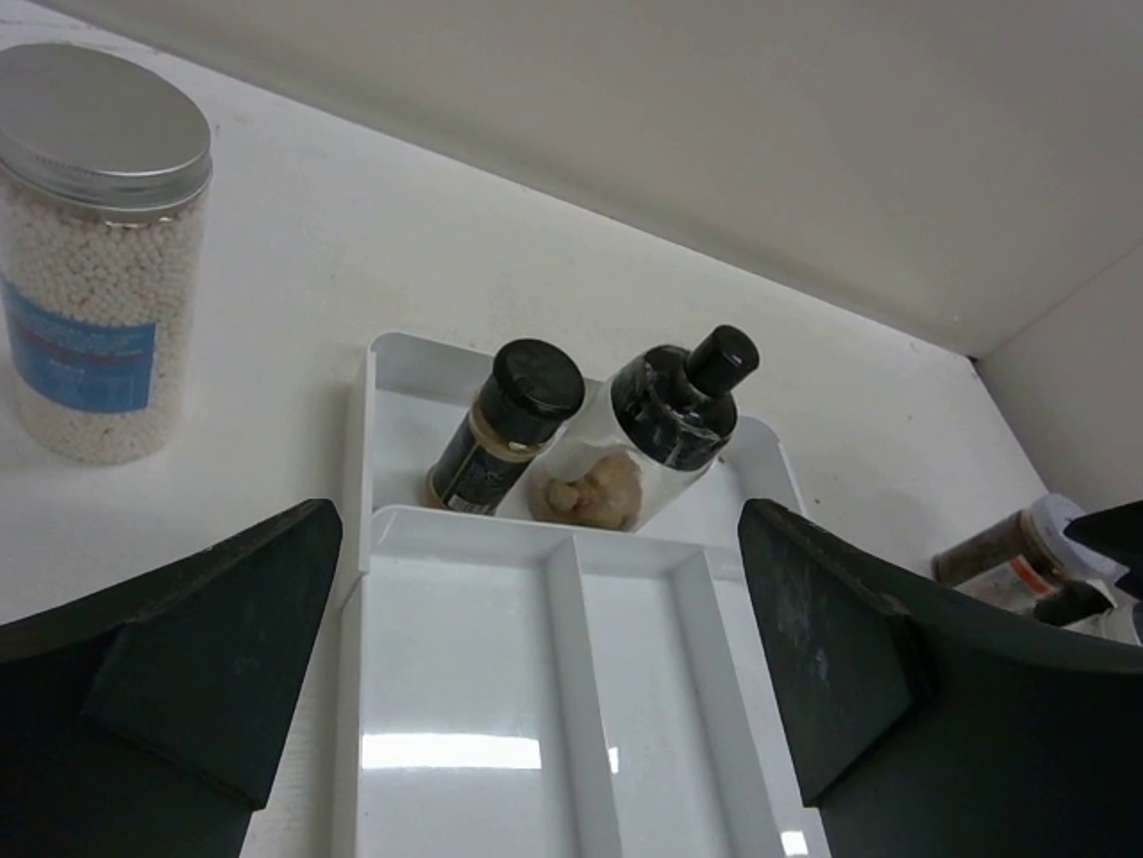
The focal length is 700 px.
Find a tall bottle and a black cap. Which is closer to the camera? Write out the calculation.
Tall bottle: pixel (656, 424), depth ≈ 30.8 cm
Black cap: pixel (533, 388), depth ≈ 27.9 cm
Compare the depths: 27.9 < 30.8
Answer: black cap
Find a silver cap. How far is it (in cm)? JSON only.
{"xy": [97, 133], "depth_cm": 19.5}
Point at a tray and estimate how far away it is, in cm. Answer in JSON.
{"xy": [558, 692], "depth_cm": 32.4}
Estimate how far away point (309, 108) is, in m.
0.502
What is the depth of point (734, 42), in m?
0.520
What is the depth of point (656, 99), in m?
0.550
